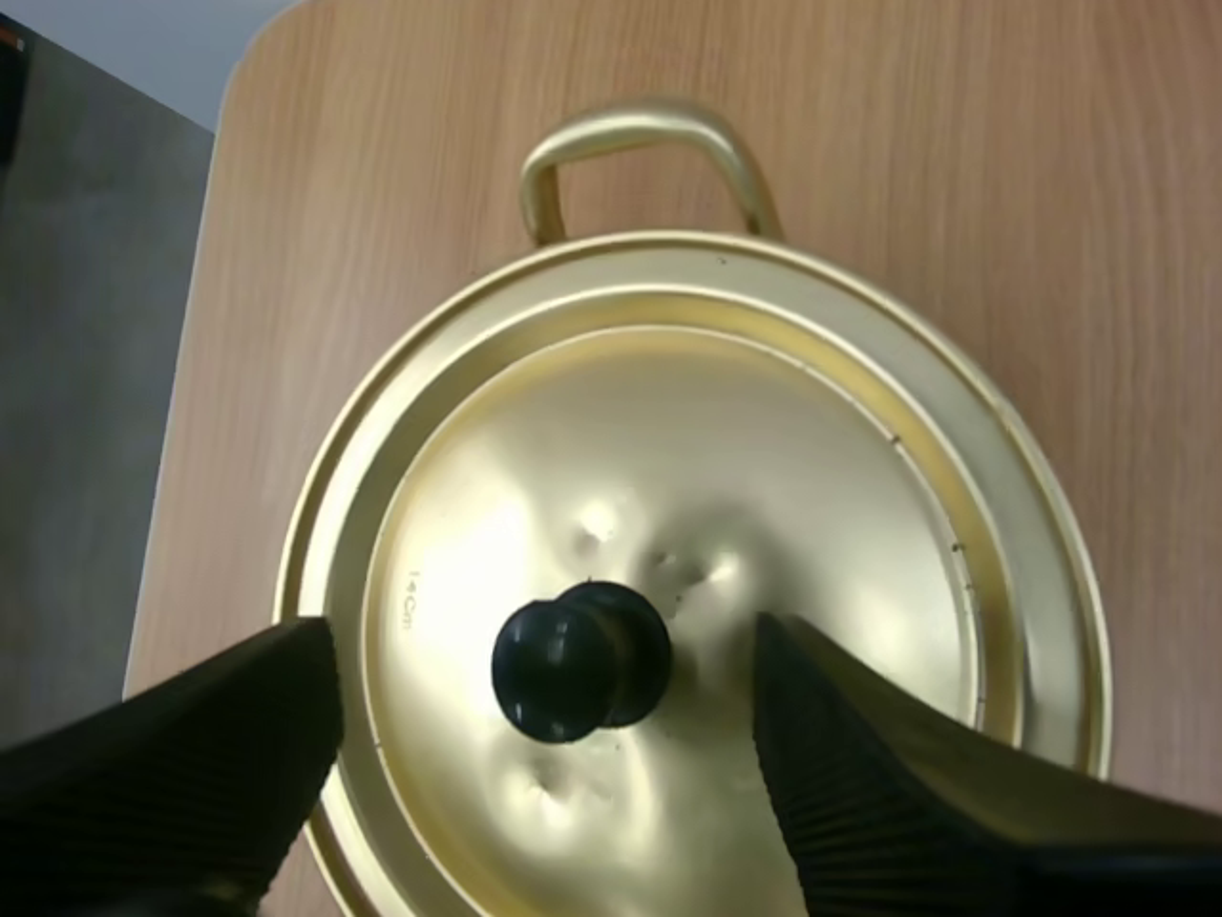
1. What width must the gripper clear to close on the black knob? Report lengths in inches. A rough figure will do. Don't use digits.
One inch.
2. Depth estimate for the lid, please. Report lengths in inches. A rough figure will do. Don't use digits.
Six inches.
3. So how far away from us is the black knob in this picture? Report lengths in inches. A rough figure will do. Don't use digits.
Five inches.
